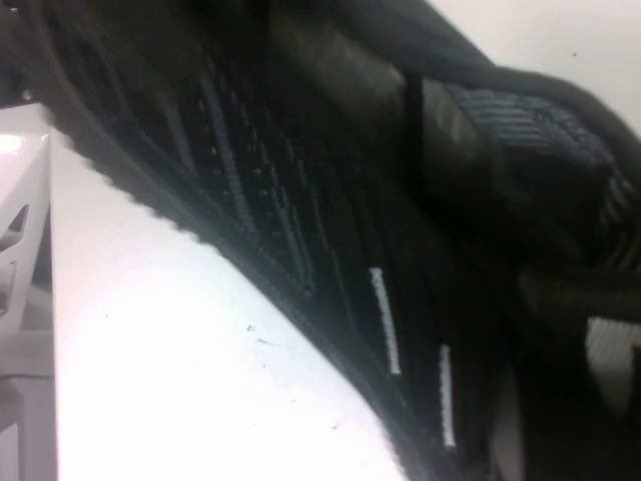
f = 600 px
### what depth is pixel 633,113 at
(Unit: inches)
Approx. 15.2 in

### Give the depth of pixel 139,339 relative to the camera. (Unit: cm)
Approx. 38.2 cm

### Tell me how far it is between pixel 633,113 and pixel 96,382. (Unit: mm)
Approx. 377 mm

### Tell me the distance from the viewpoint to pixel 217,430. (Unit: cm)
Approx. 35.9 cm

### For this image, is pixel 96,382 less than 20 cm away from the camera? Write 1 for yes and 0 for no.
0

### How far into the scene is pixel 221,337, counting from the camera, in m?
Approx. 0.375 m

